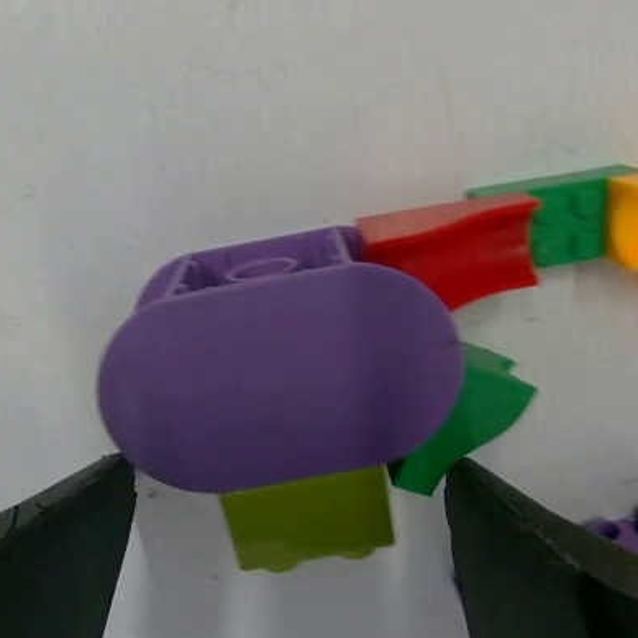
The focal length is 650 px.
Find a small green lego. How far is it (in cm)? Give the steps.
Location: (291, 524)
Opposite edges: (231, 535), (390, 508)
Size in pixels = sqrt((390 - 231)**2 + (535 - 508)**2) = 161 px
Physical size ~ 3.1 cm
Depth = focal length * physical size / size in pixels = 650 * 3.1 / 161 = 12.5 cm
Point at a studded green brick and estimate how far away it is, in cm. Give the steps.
Location: (568, 230)
Opposite edges: (551, 177), (565, 263)
Size in pixels = sqrt((565 - 551)**2 + (263 - 177)**2) = 87 px
Physical size ~ 1.6 cm
Depth = focal length * physical size / size in pixels = 650 * 1.6 / 87 = 12.0 cm
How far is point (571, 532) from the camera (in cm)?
9.7
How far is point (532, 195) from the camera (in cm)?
11.6
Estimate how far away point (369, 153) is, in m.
0.12
